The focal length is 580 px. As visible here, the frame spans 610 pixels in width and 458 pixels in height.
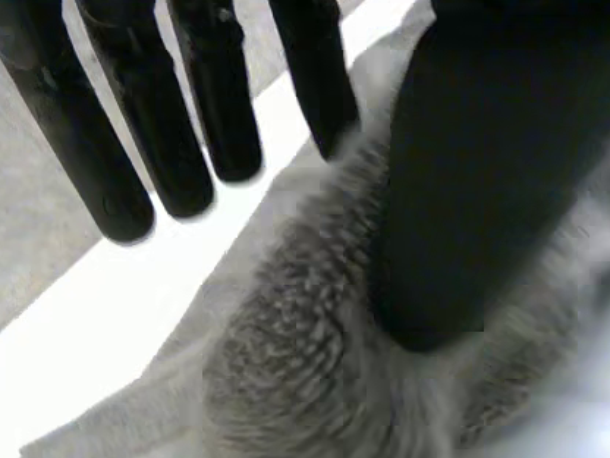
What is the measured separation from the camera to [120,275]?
0.495m

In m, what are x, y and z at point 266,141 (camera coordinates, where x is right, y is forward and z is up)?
(-0.037, 0.560, 0.083)

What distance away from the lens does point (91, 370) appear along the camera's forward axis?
1.215ft

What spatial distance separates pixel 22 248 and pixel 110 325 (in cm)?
25.0

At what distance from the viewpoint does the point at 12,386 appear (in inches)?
17.16

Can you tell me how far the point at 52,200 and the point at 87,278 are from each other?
0.121 m

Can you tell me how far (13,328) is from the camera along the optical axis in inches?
22.63

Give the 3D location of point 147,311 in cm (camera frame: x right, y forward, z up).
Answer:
(-10.9, 39.4, -5.8)

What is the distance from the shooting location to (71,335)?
0.451 metres

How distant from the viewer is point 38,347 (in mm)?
476

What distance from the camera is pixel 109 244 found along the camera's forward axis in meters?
0.609

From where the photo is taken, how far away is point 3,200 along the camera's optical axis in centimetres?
59.2

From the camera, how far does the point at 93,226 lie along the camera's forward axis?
646 mm

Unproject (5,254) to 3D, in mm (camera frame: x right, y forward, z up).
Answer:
(-313, 594, -27)
